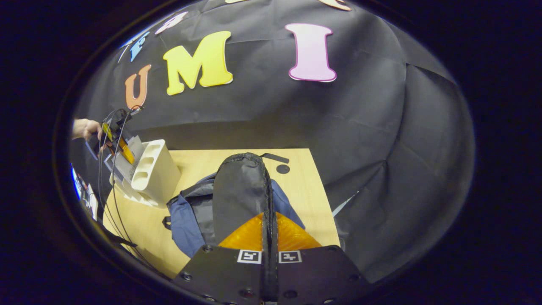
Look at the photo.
Question: between the surface at (199, 210) and the schoolbag at (239, 190) which is further from camera
Answer: The surface at (199, 210).

Question: How far is the bookshelf at (154, 171) from where the picture was taken? Roughly is fine.
Answer: 0.37 metres.

Question: Compared to the surface at (177, 227), how much farther from the lens is the bench at (305, 186)? Roughly is fine.
Answer: 0.16 metres.

Question: Quick one: the surface at (364, 152) or the surface at (327, 108), which is farther out from the camera?
Answer: The surface at (364, 152).

Question: Along the viewing direction, how far away is the surface at (229, 101)? Roughly is fine.
Answer: 0.51 metres.

Question: In three-dimensional space, how far apart are the bench at (305, 186) and the schoolbag at (239, 190)? Roughly is fine.
Answer: 0.39 metres.

Question: How far is the surface at (284, 118) from where the picture was taken? Roughly is fine.
Answer: 0.55 metres.

Question: depth of the surface at (376, 106)
Roughly is fine.
Answer: 0.41 metres.

